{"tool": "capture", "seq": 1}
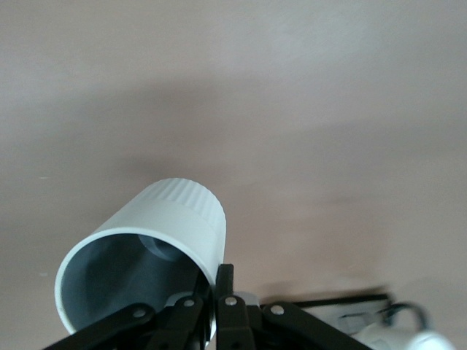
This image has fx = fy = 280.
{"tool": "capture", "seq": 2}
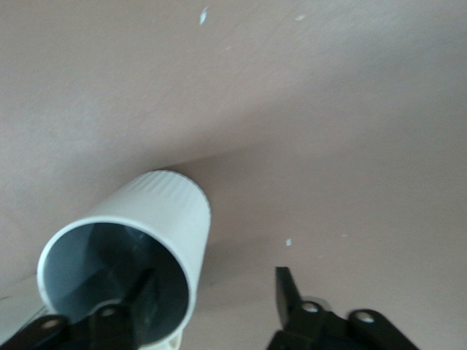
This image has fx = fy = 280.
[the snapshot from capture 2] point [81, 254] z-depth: 17 centimeters.
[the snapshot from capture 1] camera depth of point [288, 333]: 10 centimeters.
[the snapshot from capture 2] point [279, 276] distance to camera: 14 centimeters.
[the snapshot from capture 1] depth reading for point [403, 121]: 36 centimeters.
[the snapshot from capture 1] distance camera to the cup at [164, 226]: 13 centimeters.
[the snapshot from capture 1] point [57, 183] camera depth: 40 centimeters.
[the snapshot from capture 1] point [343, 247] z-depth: 44 centimeters.
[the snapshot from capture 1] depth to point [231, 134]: 37 centimeters.
